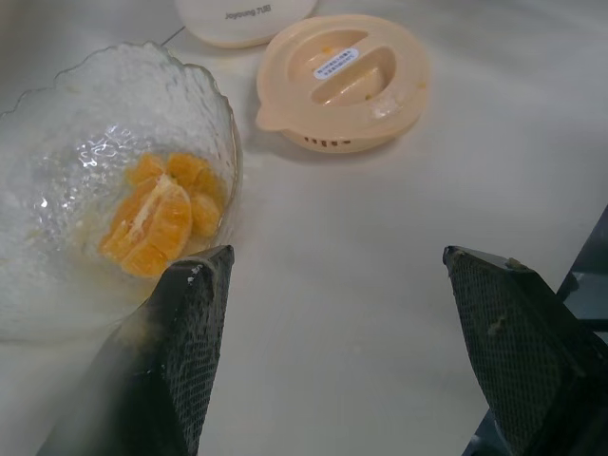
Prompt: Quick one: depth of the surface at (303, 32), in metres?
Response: 0.302 m

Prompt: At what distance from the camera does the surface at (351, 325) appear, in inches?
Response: 8.5 in

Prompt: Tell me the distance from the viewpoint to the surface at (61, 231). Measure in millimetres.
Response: 249 mm

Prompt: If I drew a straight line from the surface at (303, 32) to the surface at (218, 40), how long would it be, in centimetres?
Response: 8.2 cm

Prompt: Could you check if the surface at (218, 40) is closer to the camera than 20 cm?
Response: No

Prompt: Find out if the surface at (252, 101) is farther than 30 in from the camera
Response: No

